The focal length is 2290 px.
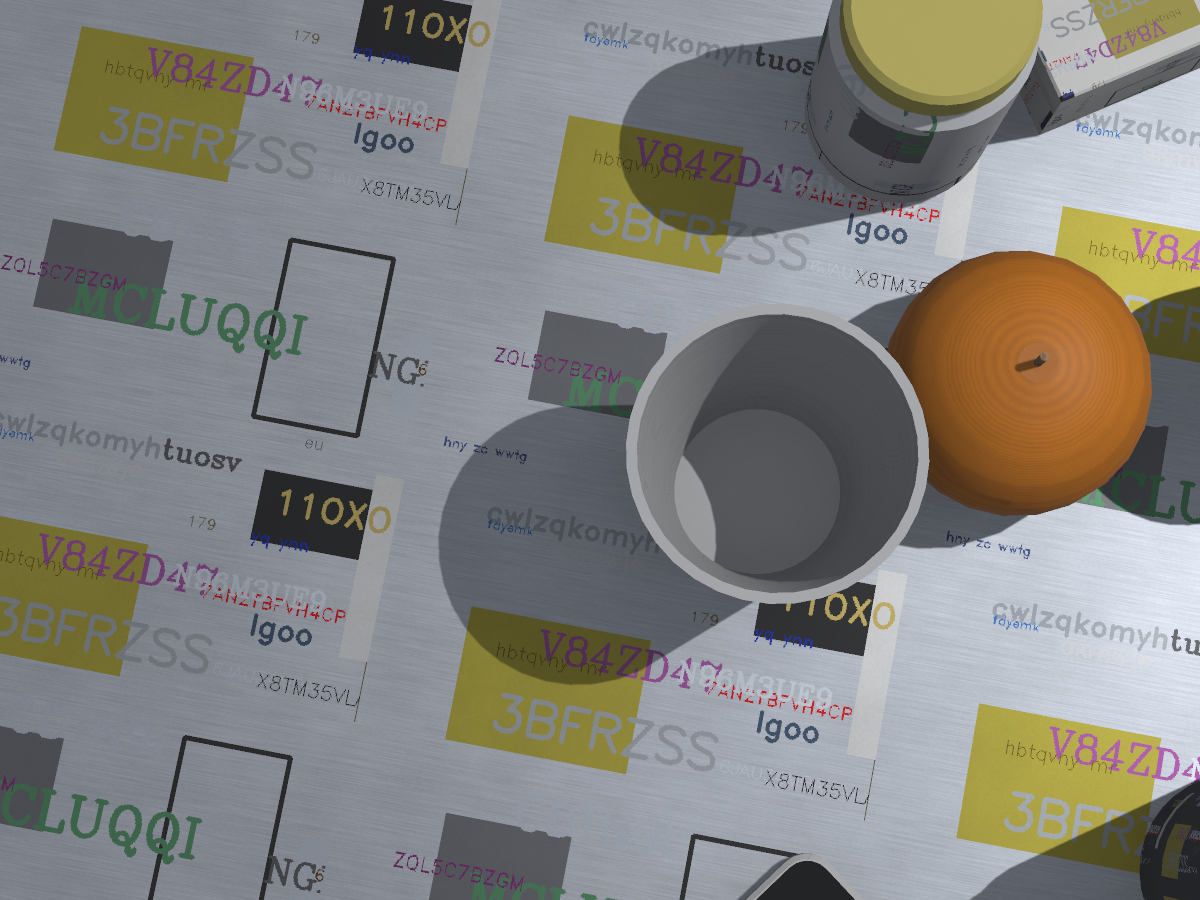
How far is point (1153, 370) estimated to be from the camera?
732mm

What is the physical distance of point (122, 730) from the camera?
2.360 ft

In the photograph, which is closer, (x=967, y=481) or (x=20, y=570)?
(x=967, y=481)

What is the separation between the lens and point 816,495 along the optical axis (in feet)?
2.37

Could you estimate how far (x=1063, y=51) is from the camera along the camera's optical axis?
0.70 meters

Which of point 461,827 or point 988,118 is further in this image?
point 461,827

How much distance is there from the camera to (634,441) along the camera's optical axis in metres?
0.63

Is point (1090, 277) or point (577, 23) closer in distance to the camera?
point (1090, 277)

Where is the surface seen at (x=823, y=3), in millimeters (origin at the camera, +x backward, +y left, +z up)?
(-748, -73, 146)

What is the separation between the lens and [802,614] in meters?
0.72

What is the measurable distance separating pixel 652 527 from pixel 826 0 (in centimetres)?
21.5

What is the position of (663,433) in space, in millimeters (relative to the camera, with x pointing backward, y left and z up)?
(-677, -19, 5)

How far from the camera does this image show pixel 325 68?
747 mm

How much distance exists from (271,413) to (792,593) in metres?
0.20

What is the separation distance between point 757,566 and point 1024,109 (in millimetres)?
173

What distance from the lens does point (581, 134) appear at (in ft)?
2.44

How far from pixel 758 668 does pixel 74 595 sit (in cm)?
21.7
